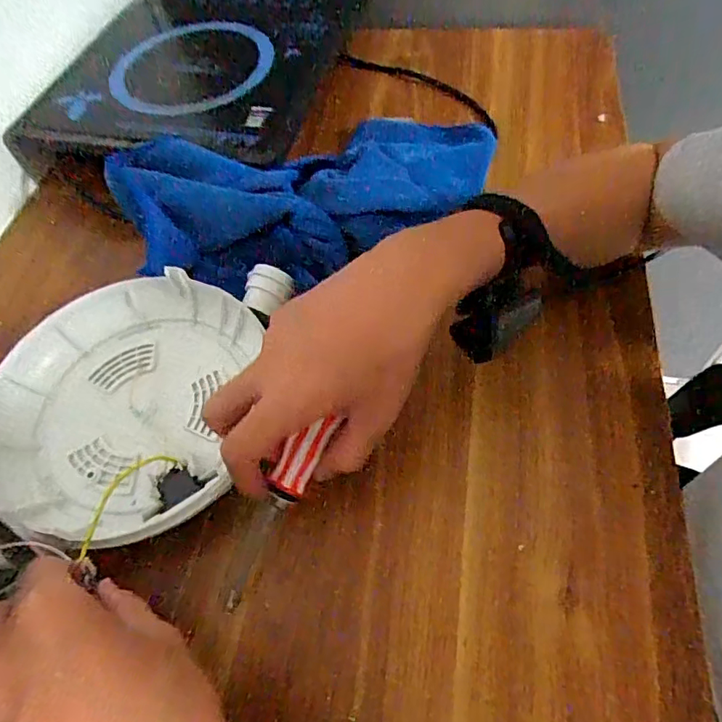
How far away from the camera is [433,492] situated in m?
0.333

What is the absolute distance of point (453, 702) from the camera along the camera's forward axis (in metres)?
0.280

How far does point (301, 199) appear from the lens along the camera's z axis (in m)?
0.423

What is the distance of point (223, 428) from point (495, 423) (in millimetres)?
175

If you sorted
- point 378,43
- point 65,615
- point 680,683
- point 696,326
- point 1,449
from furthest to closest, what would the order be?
1. point 696,326
2. point 378,43
3. point 1,449
4. point 680,683
5. point 65,615

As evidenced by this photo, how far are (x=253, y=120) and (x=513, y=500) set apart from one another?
0.403m

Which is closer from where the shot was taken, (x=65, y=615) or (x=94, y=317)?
(x=65, y=615)

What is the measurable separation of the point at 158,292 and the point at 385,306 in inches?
8.29

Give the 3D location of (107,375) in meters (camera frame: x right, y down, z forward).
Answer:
(-0.198, 0.011, 0.403)

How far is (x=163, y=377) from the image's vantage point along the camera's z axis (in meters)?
0.397

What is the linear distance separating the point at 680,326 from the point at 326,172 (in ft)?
2.903

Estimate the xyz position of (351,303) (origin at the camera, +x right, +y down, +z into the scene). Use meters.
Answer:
(-0.005, -0.033, 0.303)

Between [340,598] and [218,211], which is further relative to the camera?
[218,211]

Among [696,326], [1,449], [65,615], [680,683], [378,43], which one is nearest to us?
[65,615]

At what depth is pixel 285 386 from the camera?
12.04 inches

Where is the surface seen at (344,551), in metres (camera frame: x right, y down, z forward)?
(-0.010, 0.119, 0.322)

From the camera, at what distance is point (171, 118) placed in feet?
1.645

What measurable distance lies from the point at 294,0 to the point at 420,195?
0.413 meters

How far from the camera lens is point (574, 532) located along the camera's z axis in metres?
0.322

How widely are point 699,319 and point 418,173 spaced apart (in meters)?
0.829

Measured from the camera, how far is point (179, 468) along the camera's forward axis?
341 millimetres

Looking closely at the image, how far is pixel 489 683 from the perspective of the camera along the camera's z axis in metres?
0.283
